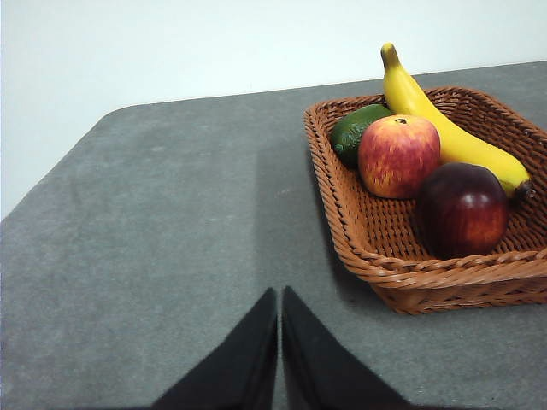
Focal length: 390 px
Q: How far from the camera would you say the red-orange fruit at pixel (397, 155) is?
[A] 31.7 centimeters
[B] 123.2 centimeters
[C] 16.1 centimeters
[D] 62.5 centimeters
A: [A] 31.7 centimeters
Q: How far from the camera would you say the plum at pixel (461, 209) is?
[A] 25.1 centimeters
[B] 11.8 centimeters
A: [A] 25.1 centimeters
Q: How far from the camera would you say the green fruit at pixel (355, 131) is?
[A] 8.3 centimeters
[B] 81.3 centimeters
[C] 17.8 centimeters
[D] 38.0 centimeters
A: [D] 38.0 centimeters
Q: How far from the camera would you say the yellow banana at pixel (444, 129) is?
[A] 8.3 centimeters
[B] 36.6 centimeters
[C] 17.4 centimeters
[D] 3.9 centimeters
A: [B] 36.6 centimeters
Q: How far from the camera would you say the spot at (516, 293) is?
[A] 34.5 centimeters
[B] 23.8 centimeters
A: [B] 23.8 centimeters
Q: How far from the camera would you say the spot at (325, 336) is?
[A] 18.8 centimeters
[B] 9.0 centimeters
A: [B] 9.0 centimeters
